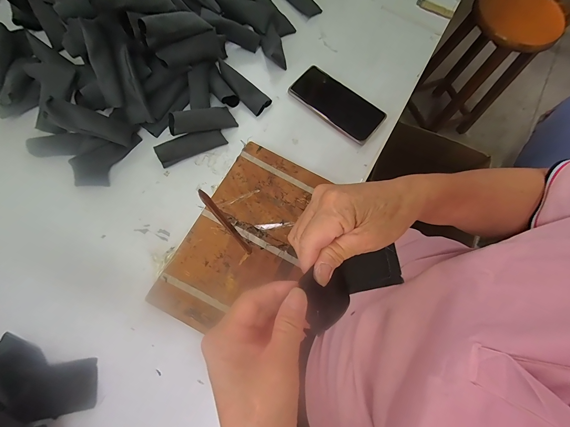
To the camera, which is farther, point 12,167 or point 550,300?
point 12,167

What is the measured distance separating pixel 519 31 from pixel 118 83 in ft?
3.719

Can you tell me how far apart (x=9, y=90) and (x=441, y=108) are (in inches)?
59.83

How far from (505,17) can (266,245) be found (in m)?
1.071

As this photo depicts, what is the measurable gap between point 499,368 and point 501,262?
9.1 centimetres

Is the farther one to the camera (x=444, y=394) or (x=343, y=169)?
(x=343, y=169)

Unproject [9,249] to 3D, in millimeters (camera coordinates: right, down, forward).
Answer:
(-386, 50, 370)

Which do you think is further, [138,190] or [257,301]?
[138,190]

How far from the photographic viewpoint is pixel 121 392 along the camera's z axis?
32.6 centimetres

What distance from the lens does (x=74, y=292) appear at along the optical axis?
35.7 centimetres

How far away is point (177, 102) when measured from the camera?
424 millimetres

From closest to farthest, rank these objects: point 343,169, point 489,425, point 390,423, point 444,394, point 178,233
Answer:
point 489,425 → point 444,394 → point 390,423 → point 178,233 → point 343,169

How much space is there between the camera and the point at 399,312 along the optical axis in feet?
0.882

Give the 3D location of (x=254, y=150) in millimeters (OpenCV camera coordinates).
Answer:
(-48, -99, 417)

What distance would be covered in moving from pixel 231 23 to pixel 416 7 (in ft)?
1.264

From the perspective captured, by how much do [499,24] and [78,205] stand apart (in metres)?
1.215

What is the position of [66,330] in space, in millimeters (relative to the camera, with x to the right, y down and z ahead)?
(-283, 152, 341)

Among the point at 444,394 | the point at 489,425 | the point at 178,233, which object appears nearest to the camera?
the point at 489,425

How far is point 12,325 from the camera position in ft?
1.120

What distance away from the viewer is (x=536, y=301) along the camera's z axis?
19.5 cm

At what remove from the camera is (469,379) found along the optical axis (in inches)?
7.71

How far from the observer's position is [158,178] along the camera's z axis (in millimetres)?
410

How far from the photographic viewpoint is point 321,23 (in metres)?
0.513
